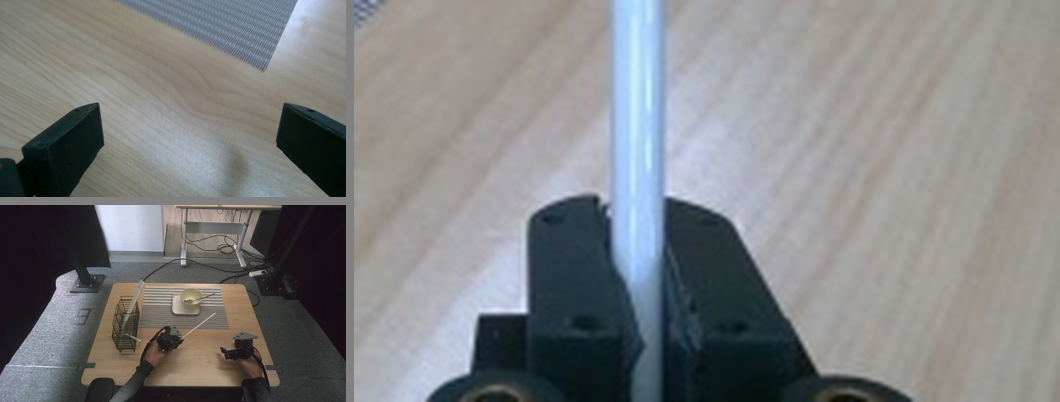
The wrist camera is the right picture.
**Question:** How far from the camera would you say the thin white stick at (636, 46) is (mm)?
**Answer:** about 91 millimeters

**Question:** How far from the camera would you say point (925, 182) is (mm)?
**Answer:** about 180 millimeters

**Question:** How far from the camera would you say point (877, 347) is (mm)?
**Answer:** about 161 millimeters

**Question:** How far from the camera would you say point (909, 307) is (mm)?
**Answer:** about 166 millimeters

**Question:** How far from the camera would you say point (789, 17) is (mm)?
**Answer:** about 199 millimeters

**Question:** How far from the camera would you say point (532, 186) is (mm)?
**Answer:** about 171 millimeters

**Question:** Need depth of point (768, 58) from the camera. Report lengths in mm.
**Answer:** about 193 millimeters

